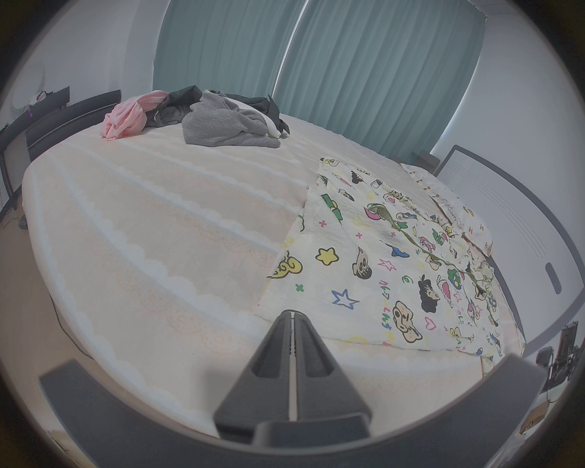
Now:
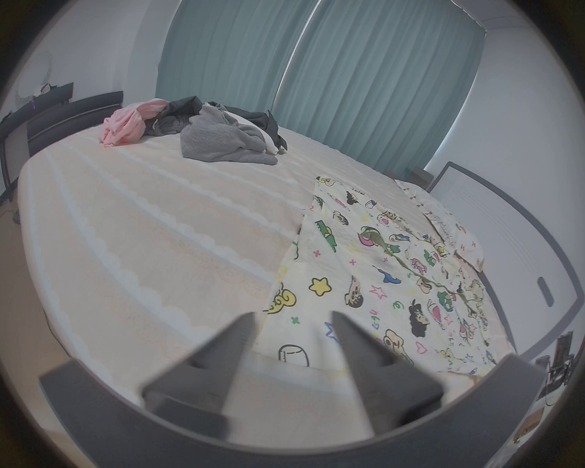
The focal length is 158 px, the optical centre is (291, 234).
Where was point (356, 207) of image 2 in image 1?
[362, 186]
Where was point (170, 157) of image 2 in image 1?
[173, 144]
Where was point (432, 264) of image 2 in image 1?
[441, 243]
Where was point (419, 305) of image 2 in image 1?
[428, 281]
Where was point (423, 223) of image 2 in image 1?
[430, 205]
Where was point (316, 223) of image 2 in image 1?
[321, 196]
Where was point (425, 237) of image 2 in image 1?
[432, 217]
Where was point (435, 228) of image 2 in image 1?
[442, 211]
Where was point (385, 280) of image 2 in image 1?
[393, 253]
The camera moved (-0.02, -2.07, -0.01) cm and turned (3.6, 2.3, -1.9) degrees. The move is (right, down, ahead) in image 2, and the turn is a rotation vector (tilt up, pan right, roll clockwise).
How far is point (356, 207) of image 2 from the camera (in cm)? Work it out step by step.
In image 1: (362, 186)
Lens distortion: small
Without the rotation = (362, 186) rotated by (-3.6, -2.3, 1.9) degrees = (355, 200)
Disparity in y = 200 - 207 = -7 px, too small to triangulate
Depth ≈ 33.3 cm
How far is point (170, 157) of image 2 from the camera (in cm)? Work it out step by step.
In image 1: (173, 144)
Lens distortion: too large to triangulate
Depth ≈ 25.7 cm
